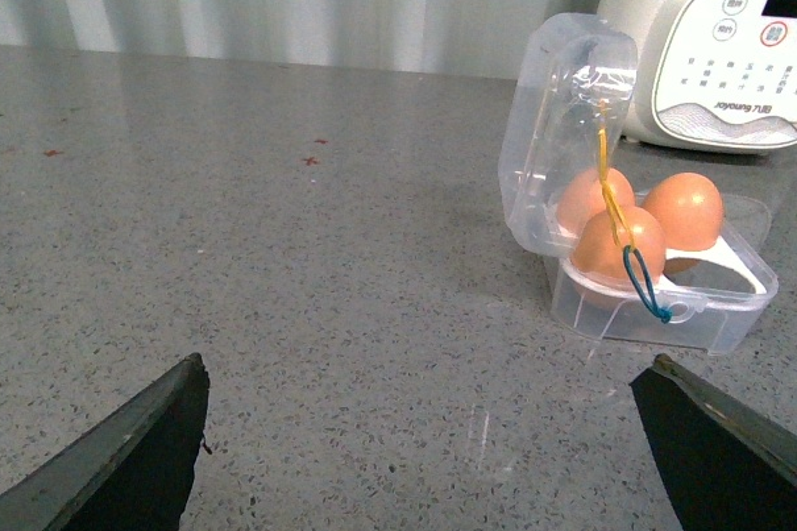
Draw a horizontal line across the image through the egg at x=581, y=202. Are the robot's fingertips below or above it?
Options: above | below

below

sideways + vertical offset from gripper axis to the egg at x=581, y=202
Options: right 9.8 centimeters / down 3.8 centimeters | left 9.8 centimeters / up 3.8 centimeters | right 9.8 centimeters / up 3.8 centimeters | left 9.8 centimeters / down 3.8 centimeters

right 9.8 centimeters / down 3.8 centimeters

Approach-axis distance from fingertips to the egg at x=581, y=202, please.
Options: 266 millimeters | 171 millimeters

171 millimeters

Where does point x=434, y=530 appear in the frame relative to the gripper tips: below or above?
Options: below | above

below

